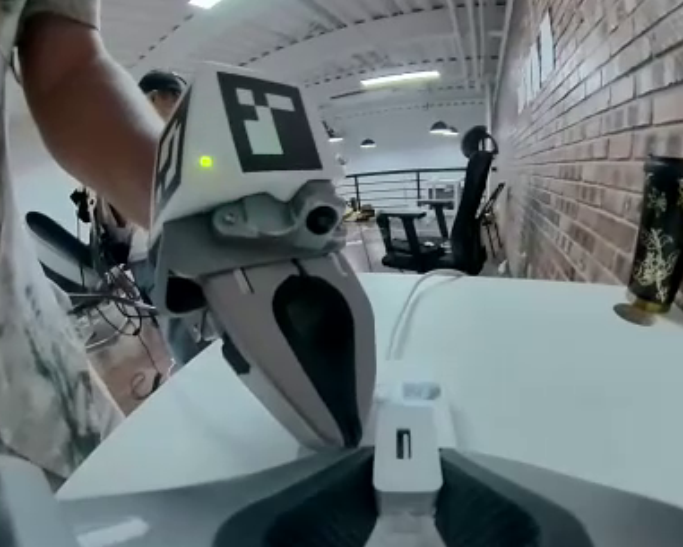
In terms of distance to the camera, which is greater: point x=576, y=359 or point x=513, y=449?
point x=576, y=359

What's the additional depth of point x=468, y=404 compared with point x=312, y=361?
roughly 0.034 metres

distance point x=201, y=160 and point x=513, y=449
roughly 0.224 metres

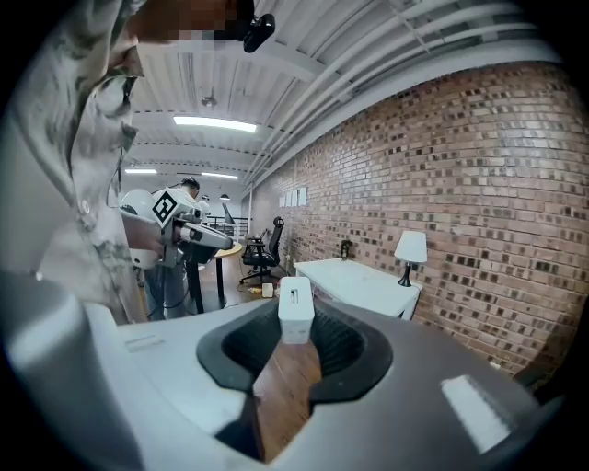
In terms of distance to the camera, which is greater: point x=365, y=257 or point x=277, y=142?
point x=277, y=142

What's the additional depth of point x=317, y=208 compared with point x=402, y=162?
roughly 1.002 metres

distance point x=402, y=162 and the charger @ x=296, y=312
roughly 1.304 metres

